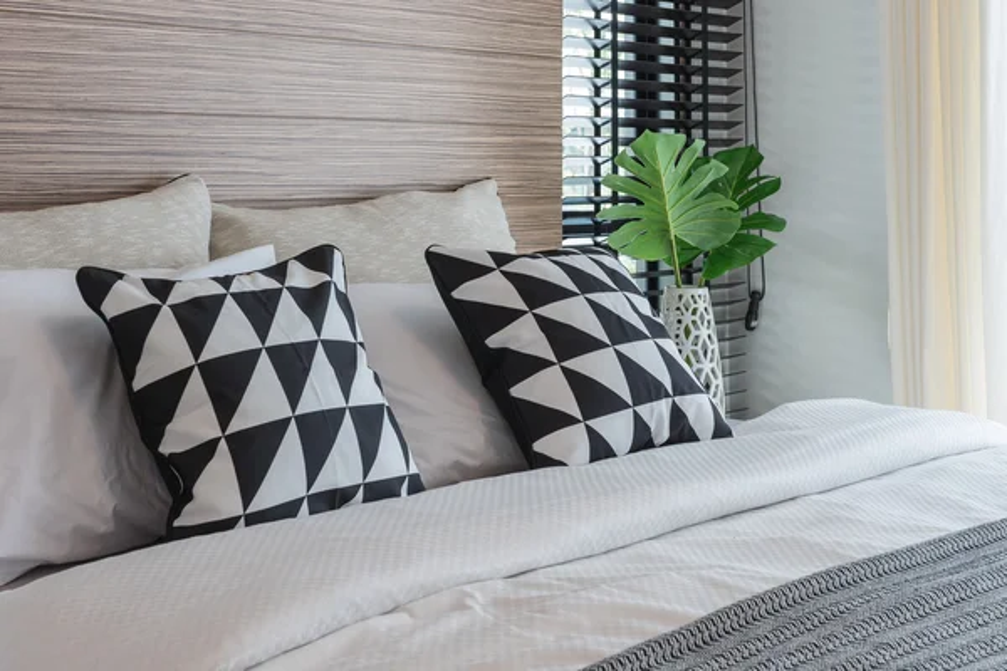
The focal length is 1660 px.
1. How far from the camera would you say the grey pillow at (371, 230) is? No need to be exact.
roughly 302 centimeters
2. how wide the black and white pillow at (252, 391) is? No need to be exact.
roughly 46 centimeters
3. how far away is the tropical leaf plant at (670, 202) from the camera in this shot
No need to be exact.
roughly 352 centimeters
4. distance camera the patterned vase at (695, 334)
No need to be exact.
roughly 358 centimeters
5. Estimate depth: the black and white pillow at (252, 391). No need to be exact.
roughly 238 centimeters
